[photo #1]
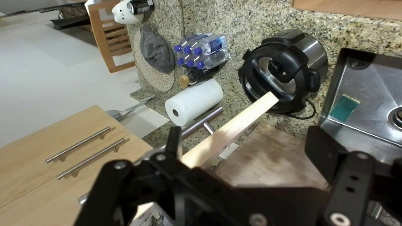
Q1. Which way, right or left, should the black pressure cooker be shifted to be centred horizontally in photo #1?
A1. left

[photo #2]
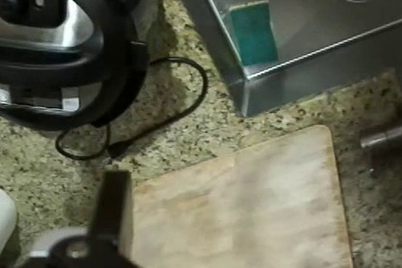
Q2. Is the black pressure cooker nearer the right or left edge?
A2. left

